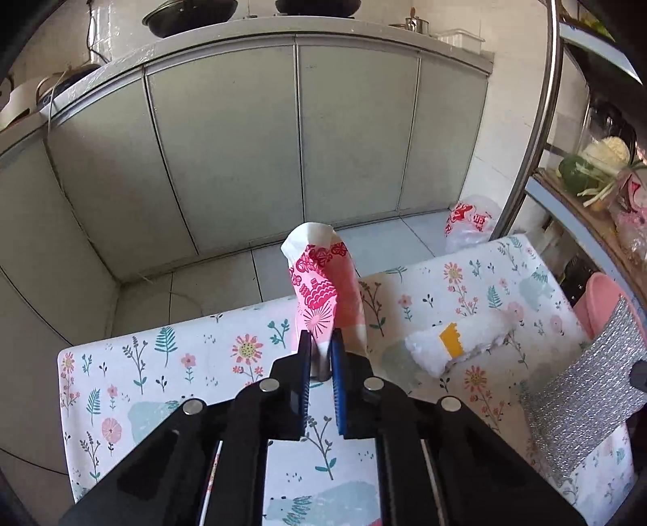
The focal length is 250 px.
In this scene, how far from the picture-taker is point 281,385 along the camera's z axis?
8.0 cm

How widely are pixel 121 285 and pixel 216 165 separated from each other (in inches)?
24.77

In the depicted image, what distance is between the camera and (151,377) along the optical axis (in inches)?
5.30

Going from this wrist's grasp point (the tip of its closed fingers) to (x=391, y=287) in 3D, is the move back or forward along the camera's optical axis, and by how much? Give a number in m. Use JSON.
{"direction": "forward", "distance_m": 0.054}

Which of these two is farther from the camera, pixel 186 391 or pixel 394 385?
pixel 186 391

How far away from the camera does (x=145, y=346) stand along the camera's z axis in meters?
0.144

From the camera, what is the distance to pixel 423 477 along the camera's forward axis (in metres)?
0.041

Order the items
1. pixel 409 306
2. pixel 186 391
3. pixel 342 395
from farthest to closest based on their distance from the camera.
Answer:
1. pixel 409 306
2. pixel 186 391
3. pixel 342 395

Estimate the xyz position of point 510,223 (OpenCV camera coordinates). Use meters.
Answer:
(0.455, -0.123, 0.463)

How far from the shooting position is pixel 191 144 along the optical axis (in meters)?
0.542

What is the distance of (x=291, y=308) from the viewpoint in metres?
0.171

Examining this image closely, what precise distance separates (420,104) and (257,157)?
569 mm

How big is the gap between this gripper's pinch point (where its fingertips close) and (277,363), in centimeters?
4.0

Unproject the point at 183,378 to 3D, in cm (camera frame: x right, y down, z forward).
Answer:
(-9.2, 6.9, 13.9)

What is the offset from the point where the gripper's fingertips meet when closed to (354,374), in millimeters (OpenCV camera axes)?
(13, 3, -42)

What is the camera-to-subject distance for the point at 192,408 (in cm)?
6.4

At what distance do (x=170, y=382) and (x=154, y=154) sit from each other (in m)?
0.653

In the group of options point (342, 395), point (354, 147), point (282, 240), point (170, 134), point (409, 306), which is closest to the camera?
point (342, 395)

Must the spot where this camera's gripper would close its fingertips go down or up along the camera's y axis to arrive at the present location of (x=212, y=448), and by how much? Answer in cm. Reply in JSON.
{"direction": "down", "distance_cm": 2.0}

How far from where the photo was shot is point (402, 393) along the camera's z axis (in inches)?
2.88

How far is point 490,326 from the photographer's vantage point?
14.6cm

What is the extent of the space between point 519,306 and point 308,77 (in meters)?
0.683

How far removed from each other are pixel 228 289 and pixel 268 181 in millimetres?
378

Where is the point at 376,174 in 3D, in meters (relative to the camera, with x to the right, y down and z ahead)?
(0.198, -0.359, 0.829)

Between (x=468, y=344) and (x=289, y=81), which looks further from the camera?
(x=289, y=81)

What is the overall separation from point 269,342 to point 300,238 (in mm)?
74

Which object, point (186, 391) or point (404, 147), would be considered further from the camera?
point (404, 147)
